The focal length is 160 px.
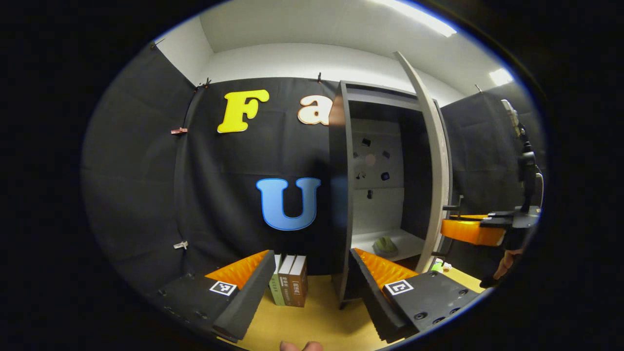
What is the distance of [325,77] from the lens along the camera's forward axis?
81.8 centimetres

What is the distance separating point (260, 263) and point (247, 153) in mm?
722

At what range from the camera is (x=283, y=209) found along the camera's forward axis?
2.511 feet

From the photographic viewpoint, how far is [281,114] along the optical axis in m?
0.783

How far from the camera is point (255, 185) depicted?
747 millimetres

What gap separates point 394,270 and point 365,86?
0.546m

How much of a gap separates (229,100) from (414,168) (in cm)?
105.5

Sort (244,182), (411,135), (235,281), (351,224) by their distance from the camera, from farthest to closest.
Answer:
(244,182), (411,135), (351,224), (235,281)

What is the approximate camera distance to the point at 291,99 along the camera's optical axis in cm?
79.7

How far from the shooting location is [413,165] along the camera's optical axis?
0.602m

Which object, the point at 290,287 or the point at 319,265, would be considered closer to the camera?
the point at 290,287

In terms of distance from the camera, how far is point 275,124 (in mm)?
773

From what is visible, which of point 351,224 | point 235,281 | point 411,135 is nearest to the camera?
point 235,281

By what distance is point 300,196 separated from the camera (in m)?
0.777

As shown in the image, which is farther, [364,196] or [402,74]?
[402,74]

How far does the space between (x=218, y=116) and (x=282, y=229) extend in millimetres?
784

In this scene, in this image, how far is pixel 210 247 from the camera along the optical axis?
66.0 cm

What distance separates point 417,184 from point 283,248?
2.500ft

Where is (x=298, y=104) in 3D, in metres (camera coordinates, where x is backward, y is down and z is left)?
(-0.797, -0.477, 0.069)

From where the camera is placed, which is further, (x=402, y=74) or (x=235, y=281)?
(x=402, y=74)

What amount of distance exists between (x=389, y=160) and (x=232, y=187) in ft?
2.624

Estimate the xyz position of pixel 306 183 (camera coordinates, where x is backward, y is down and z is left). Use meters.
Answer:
(-0.783, 0.030, 0.019)

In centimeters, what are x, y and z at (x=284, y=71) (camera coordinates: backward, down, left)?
(-79.4, -80.4, 17.1)
